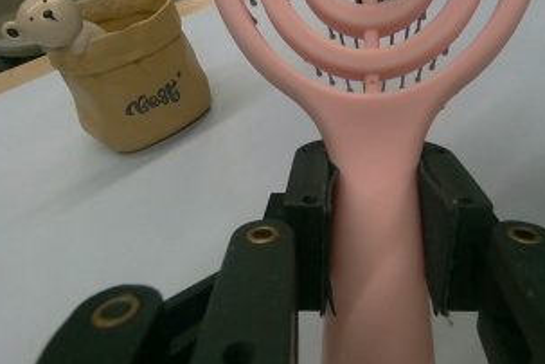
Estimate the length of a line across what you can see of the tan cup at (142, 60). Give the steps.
Physical span ≈ 7.0 cm
Opposite edges: (72, 92), (185, 41)
Span in the image = √((185 - 72)² + (92 - 41)²) = 124 px
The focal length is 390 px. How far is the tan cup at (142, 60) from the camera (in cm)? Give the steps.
Depth = focal length × physical span / span in the image = 390 × 7.0 / 124 = 22.0 cm
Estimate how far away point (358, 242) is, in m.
0.080
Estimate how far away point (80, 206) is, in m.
0.225
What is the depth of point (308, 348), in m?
0.156
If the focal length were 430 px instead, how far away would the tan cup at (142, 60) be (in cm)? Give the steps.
Depth = focal length × physical span / span in the image = 430 × 7.0 / 124 = 24.3 cm
